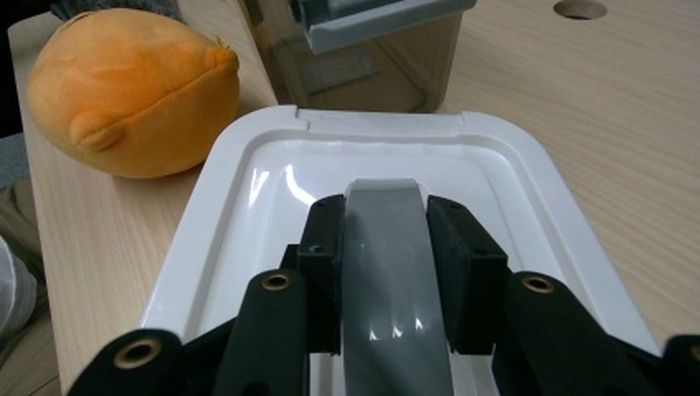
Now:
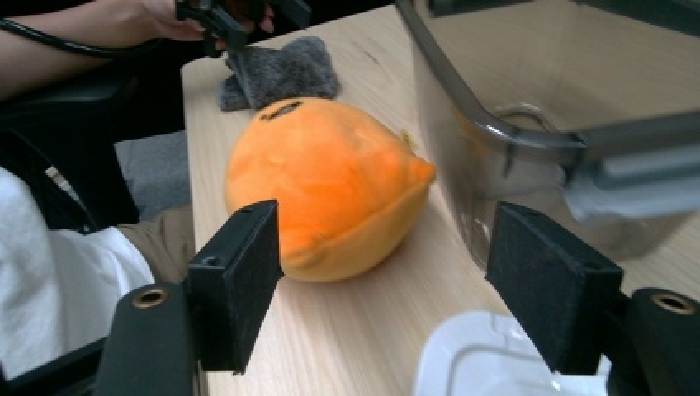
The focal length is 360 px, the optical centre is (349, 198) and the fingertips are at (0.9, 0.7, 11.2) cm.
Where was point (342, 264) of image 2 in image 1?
[153, 146]
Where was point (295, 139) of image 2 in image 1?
[85, 37]
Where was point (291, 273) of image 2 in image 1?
[97, 156]
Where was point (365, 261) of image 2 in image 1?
[183, 147]
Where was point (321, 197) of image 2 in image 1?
[111, 80]
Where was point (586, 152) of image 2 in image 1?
out of view
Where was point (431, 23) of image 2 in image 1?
out of view
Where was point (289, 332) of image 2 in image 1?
[129, 227]
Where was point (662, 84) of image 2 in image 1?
out of view
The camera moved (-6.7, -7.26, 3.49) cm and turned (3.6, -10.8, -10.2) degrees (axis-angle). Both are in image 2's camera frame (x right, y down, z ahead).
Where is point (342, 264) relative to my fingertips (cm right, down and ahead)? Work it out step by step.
Same point in image 1: (153, 146)
Lens distortion: small
With the camera's turn undone = (153, 146) rotated by (-3.6, 10.8, 10.2) degrees = (244, 147)
Parallax in y = 147 − 264 = -117 px
Pixels from centre = 147 − 198 = -51 px
Depth = (focal length × move down − pixels from centre × move ahead) ÷ parallax = (360 × (-7.26) − (-51) × 3.49) ÷ (-117) = (-2613.6 − (-177.99)) ÷ (-117) = -2435.61 ÷ (-117) = 20.8 cm
Right of the camera = (x − centre x) × depth ÷ focal length = (342 − 349) × 20.8 ÷ 360 = -0.4 cm
Down from the camera = (y − centre y) × depth ÷ focal length = (264 − 198) × 20.8 ÷ 360 = 3.8 cm
Offset = (right, down, depth) − fingertips = (-0.4, 3.8, 20.8) − (0.9, 0.7, 11.2) = (-1.3, 3.1, 9.6) cm
Between the fingers? no
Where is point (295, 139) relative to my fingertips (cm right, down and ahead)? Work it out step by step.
Same point in image 1: (85, 37)
Lens distortion: small
With the camera's turn undone = (85, 37) rotated by (-3.6, 10.8, 10.2) degrees = (208, 45)
Parallax in y = 45 − 139 = -94 px
Pixels from centre = 45 − 198 = -153 px
Depth = (focal length × move down − pixels from centre × move ahead) ÷ parallax = (360 × (-7.26) − (-153) × 3.49) ÷ (-94) = (-2613.6 − (-533.97)) ÷ (-94) = -2079.63 ÷ (-94) = 22.1 cm
Right of the camera = (x − centre x) × depth ÷ focal length = (295 − 349) × 22.1 ÷ 360 = -3.3 cm
Down from the camera = (y − centre y) × depth ÷ focal length = (139 − 198) × 22.1 ÷ 360 = -3.6 cm
Offset = (right, down, depth) − fingertips = (-3.3, -3.6, 22.1) − (0.9, 0.7, 11.2) = (-4.2, -4.3, 10.9) cm
Between the fingers? no
